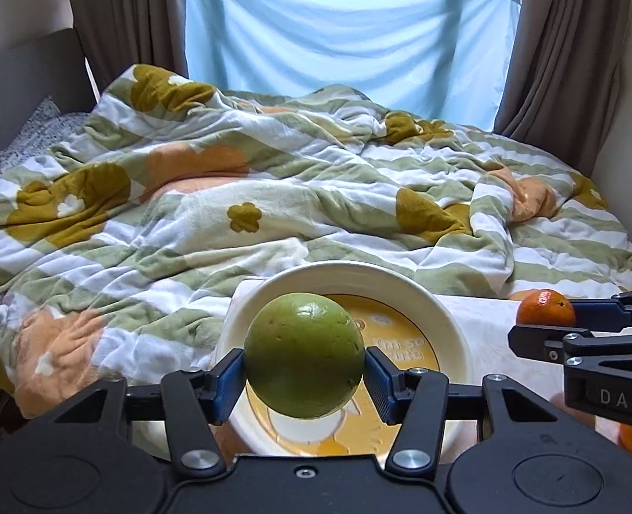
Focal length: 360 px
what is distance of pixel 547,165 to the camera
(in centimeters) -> ~97.5 cm
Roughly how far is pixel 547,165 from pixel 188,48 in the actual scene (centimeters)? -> ~138.6 cm
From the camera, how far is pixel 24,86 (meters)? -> ~0.785 m
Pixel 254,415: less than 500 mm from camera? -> yes
